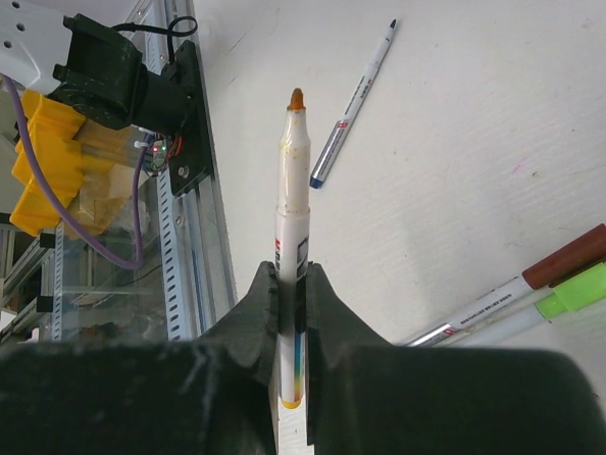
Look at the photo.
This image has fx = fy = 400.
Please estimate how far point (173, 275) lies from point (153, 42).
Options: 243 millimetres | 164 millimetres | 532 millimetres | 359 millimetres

359 millimetres

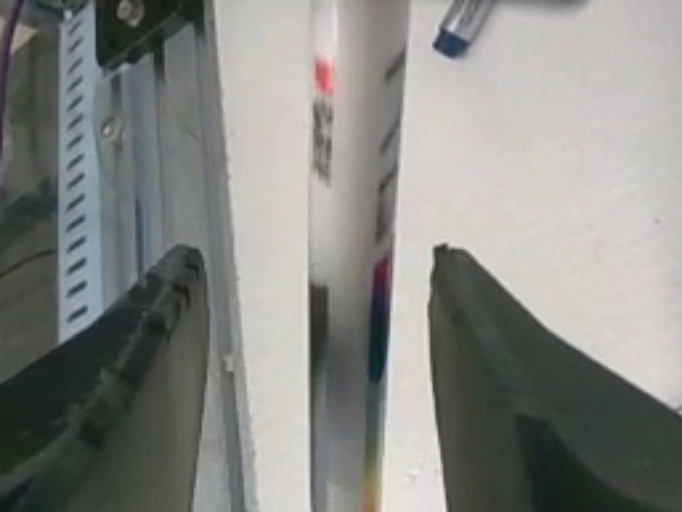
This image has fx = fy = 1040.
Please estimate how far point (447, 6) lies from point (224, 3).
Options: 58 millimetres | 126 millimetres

126 millimetres

